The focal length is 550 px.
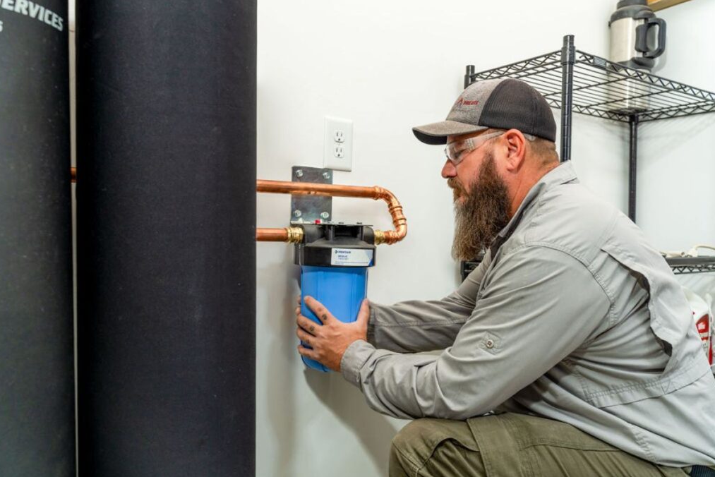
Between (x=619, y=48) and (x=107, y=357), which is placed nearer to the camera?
(x=107, y=357)

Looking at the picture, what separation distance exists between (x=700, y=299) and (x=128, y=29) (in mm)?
1467

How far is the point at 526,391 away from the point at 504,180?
37 centimetres

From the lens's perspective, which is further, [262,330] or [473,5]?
[473,5]

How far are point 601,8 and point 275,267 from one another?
4.13 feet

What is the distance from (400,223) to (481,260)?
269 mm

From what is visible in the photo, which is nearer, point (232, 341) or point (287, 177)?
point (232, 341)

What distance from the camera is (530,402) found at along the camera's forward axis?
36.4 inches

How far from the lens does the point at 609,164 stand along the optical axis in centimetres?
170

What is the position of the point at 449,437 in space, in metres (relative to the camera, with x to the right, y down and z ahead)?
(0.14, 0.30, 0.83)

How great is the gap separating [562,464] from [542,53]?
107 cm

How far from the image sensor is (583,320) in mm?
792

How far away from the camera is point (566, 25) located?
1.53 meters

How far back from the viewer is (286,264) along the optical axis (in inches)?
42.4

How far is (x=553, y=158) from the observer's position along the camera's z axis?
3.35ft

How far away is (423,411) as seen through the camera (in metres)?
0.85

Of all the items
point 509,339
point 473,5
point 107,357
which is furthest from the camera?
point 473,5

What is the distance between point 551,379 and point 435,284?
1.42ft

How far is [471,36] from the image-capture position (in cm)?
133

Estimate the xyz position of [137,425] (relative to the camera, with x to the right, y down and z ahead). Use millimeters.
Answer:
(-246, 209, 619)

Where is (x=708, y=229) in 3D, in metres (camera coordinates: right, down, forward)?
(1.03, -0.03, 1.63)

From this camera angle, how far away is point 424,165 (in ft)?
4.11

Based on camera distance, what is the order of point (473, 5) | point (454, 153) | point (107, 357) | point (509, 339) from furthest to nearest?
point (473, 5) > point (454, 153) > point (509, 339) > point (107, 357)
